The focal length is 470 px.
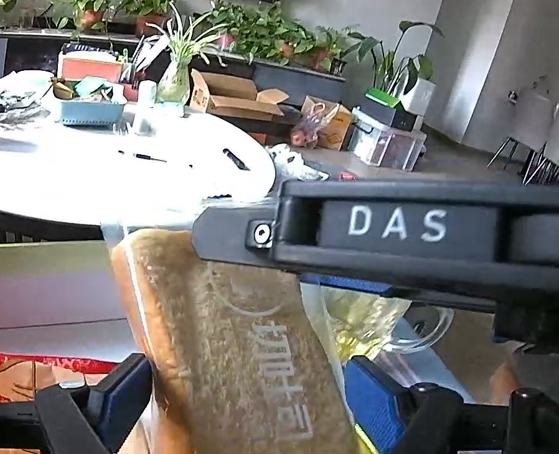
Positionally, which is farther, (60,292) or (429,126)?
(429,126)

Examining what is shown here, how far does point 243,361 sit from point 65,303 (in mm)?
193

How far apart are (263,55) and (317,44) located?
0.37 metres

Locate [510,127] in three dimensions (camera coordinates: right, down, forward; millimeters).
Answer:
(2432, -1063, 4416)

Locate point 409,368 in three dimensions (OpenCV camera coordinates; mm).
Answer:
(109, 115, 363)

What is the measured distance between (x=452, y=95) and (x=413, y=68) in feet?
4.93

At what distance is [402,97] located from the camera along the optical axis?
3002 mm

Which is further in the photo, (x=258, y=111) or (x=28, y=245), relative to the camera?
(x=258, y=111)

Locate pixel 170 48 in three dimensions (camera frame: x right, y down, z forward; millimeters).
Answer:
(-283, -477, 1157)

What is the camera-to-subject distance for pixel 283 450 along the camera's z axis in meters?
0.14

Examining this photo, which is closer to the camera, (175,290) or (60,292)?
(175,290)

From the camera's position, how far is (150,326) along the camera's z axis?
135 millimetres

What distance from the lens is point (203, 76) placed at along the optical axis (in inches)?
90.07

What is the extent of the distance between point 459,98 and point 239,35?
2.61m

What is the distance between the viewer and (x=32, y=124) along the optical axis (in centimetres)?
84.0

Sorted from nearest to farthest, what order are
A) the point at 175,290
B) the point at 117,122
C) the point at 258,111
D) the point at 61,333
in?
the point at 175,290 < the point at 61,333 < the point at 117,122 < the point at 258,111

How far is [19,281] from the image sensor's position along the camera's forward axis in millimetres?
258

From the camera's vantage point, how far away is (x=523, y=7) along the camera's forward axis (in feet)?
12.12

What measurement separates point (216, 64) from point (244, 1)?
45.8cm

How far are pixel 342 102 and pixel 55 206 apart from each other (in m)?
2.58

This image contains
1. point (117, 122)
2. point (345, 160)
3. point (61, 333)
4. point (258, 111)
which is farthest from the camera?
point (345, 160)

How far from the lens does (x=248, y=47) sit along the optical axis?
8.049 feet

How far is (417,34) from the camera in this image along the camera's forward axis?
3.12 meters
